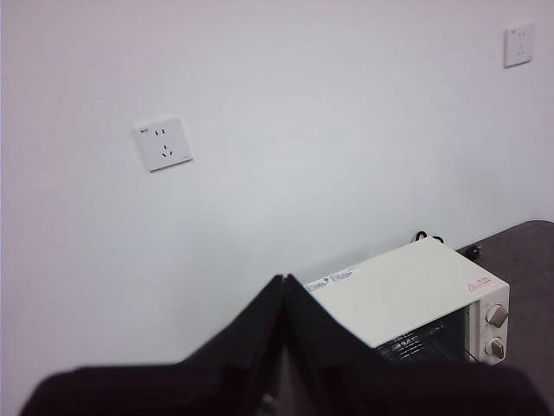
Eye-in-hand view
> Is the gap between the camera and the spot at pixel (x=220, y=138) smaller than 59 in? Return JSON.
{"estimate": true}
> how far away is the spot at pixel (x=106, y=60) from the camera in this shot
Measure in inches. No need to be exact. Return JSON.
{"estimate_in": 26}
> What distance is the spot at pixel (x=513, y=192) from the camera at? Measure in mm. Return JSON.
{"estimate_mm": 1139}
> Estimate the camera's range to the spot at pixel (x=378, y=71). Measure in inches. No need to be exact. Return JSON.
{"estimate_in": 33}
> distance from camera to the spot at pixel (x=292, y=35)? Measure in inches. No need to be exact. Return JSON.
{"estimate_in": 29}
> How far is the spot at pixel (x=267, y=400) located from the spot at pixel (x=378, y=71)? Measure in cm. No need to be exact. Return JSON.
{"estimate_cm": 84}
